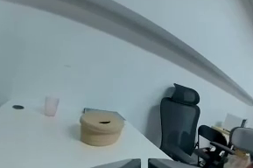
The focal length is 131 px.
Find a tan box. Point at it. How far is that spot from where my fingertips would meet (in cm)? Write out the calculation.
Where the fingertips would meet: at (151, 152), depth ≈ 11.0 cm
Tan box: at (101, 129), depth ≈ 51.7 cm
Forward = object depth - fingertip depth = 51.7 - 11.0 = 40.7 cm
Right of the fingertips ≈ -17.4 cm
Down from the fingertips ≈ 10.5 cm
Distance = sqrt(forward^2 + right^2 + down^2) = sqrt(40.7^2 + (-17.4)^2 + 10.5^2) = 45.5 cm
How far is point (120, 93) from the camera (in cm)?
100.4
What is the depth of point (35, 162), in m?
0.30
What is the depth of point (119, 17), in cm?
88.7
